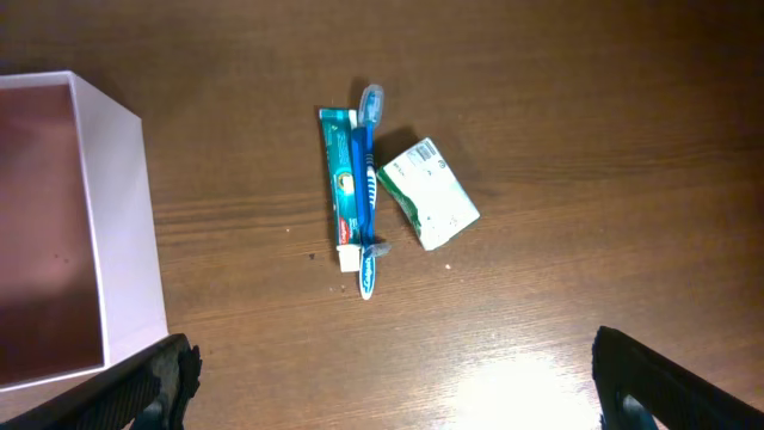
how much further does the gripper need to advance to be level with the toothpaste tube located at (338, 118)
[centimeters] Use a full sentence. Moving straight along its axis, the tool tip reaches the level of the toothpaste tube located at (338, 118) after 28.5 cm.
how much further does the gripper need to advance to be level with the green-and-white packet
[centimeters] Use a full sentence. Moving straight along its axis, the tool tip reaches the level of the green-and-white packet after 24.4 cm.
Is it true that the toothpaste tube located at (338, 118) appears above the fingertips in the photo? Yes.
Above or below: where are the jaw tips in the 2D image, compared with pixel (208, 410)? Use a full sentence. In the 2D image, the jaw tips are above pixel (208, 410).
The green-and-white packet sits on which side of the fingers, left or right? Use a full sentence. In the photo, the green-and-white packet is found to the right of the gripper.
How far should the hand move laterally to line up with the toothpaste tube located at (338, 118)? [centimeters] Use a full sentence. Measured left/right from the fingertips, the toothpaste tube located at (338, 118) sits 3.9 cm to the left.
